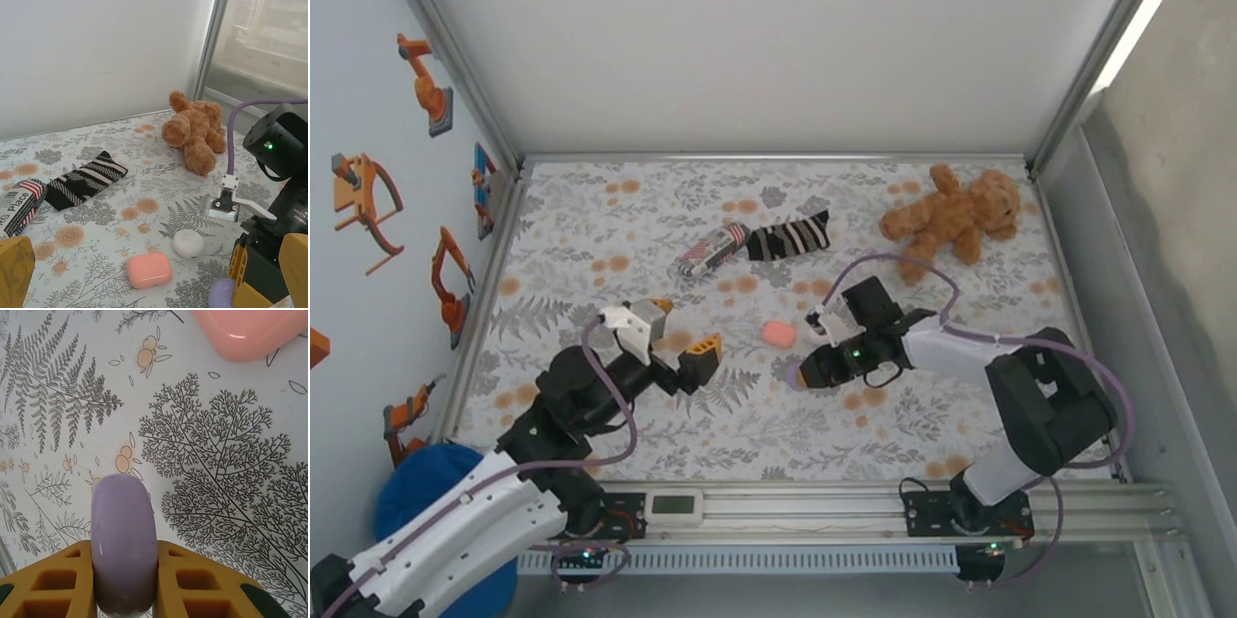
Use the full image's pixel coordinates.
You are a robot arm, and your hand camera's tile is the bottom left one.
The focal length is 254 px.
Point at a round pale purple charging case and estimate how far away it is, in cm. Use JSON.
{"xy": [121, 541], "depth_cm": 7.0}
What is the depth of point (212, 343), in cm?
10.0
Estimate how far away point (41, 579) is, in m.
0.069
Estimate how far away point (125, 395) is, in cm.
14.5
